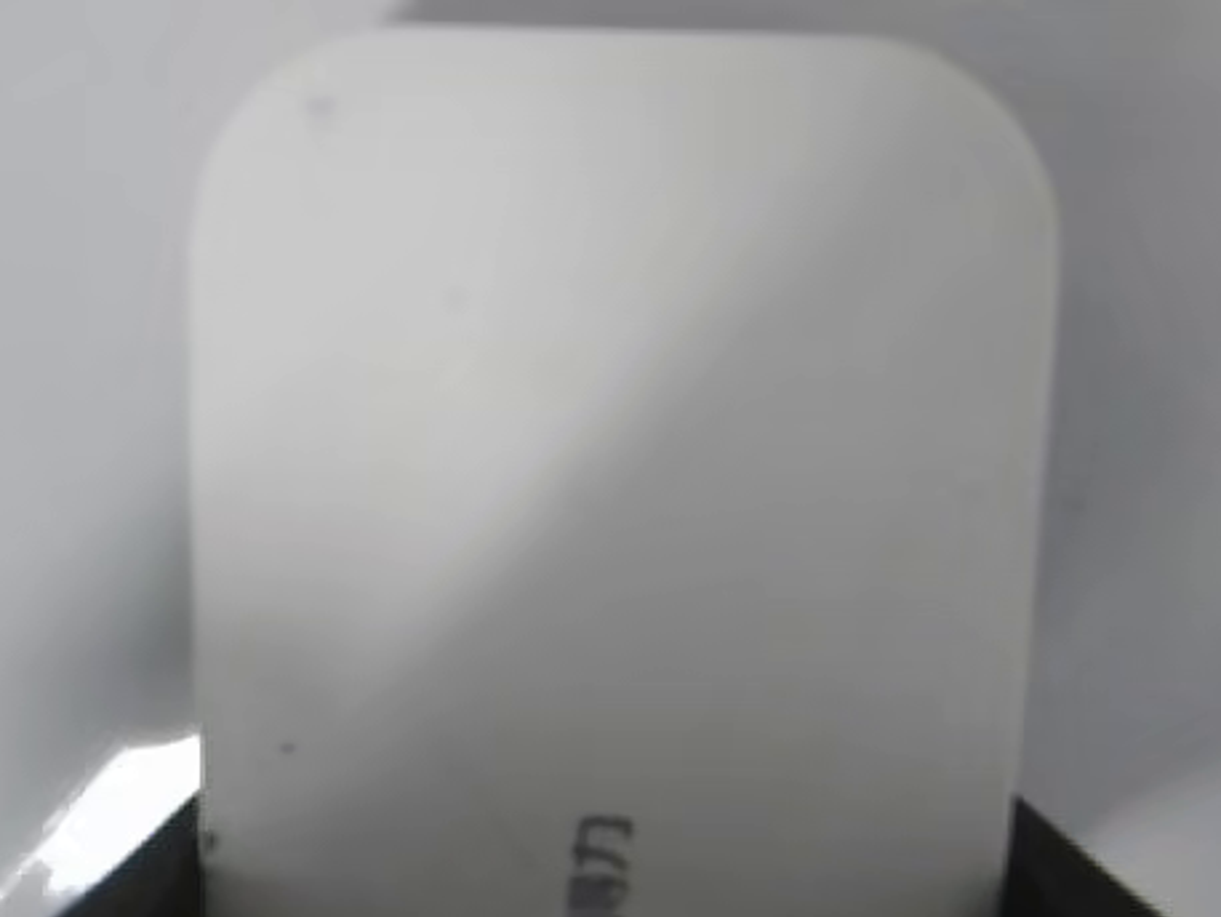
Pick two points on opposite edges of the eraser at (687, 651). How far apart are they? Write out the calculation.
Physical size ≈ 5.9 cm
Edges: (195, 651), (1027, 651)
Apparent size = 1027 − 195 = 832 px
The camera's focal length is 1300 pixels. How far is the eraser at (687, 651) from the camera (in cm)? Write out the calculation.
Depth = focal length × physical size / apparent size = 1300 × 5.9 / 832 = 9.2 cm
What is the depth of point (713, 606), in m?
0.09
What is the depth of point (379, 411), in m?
0.09
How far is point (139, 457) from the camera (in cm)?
13.8
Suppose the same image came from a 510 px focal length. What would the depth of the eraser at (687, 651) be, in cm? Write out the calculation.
Depth = focal length × physical size / apparent size = 510 × 5.9 / 832 = 3.6 cm
